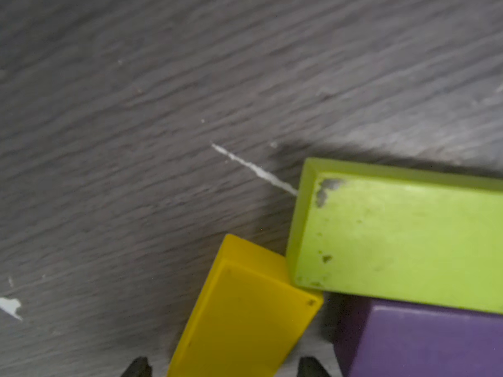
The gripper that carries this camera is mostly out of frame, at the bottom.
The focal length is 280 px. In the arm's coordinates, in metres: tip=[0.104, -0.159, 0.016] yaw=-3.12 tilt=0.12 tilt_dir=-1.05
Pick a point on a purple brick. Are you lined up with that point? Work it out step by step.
Purple brick: at (465, 353)
Where the gripper would land: (219, 375)
Error right in the picture: about 0.068 m
Error up in the picture: about 0.021 m
Picture right, in the arm's axes = (cos(yaw), sin(yaw)) = (cos(-3.12), sin(-3.12)) = (-1.000, -0.022)
Picture up, in the arm's axes = (-sin(yaw), cos(yaw)) = (0.022, -1.000)
Move = error right * picture right + error up * picture up = 0.068 * (-1.000, -0.022) + 0.021 * (0.022, -1.000) = (-0.068, -0.022) m
Target = tip + move = (0.104, -0.159) + (-0.068, -0.022) = (0.036, -0.181) m
Length of the move = sqrt((-0.068)^2 + (-0.022)^2) = 0.071 m
Lined up (within 0.02 m)? 0.071 >= 0.02, so no
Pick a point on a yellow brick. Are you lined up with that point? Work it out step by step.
Yellow brick: at (233, 336)
Where the gripper would land: (219, 375)
Error right in the picture: about 0.004 m
Error up in the picture: about 0.022 m
Picture right, in the arm's axes = (cos(yaw), sin(yaw)) = (cos(-3.12), sin(-3.12)) = (-1.000, -0.022)
Picture up, in the arm's axes = (-sin(yaw), cos(yaw)) = (0.022, -1.000)
Move = error right * picture right + error up * picture up = 0.004 * (-1.000, -0.022) + 0.022 * (0.022, -1.000) = (-0.004, -0.022) m
Target = tip + move = (0.104, -0.159) + (-0.004, -0.022) = (0.100, -0.181) m
Length of the move = sqrt((-0.004)^2 + (-0.022)^2) = 0.022 m
Lined up (within 0.02 m)? 0.022 >= 0.02, so no
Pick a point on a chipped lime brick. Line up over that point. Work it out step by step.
Chipped lime brick: at (426, 236)
Where the gripper would land: (219, 375)
Error right in the picture: about 0.049 m
Error up in the picture: about 0.054 m
Picture right, in the arm's axes = (cos(yaw), sin(yaw)) = (cos(-3.12), sin(-3.12)) = (-1.000, -0.022)
Picture up, in the arm's axes = (-sin(yaw), cos(yaw)) = (0.022, -1.000)
Move = error right * picture right + error up * picture up = 0.049 * (-1.000, -0.022) + 0.054 * (0.022, -1.000) = (-0.048, -0.055) m
Target = tip + move = (0.104, -0.159) + (-0.048, -0.055) = (0.056, -0.214) m
Length of the move = sqrt((-0.048)^2 + (-0.055)^2) = 0.073 m
Lined up to begin with (within 0.02 m)? 0.073 >= 0.02, so no
